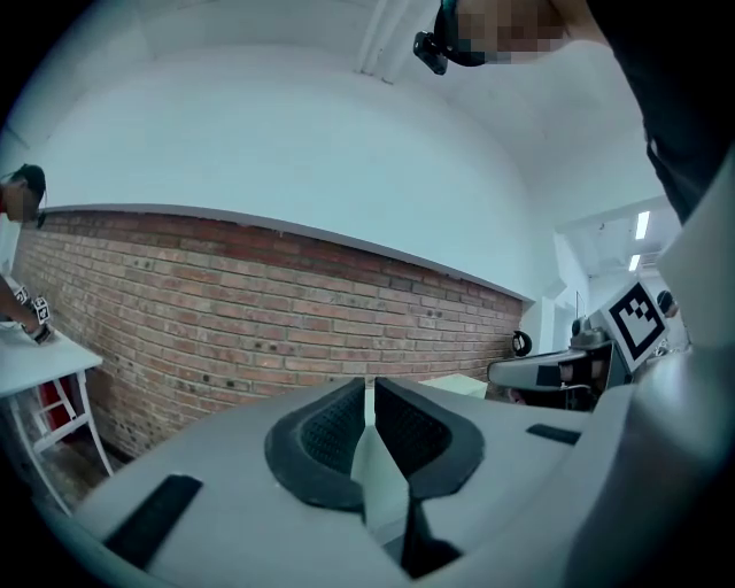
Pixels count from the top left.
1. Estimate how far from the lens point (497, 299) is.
1143 mm
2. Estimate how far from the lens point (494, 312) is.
1117 mm
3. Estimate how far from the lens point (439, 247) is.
772 mm
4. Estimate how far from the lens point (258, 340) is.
600 mm
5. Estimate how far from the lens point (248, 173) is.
495 mm
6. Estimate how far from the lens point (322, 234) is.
633 mm
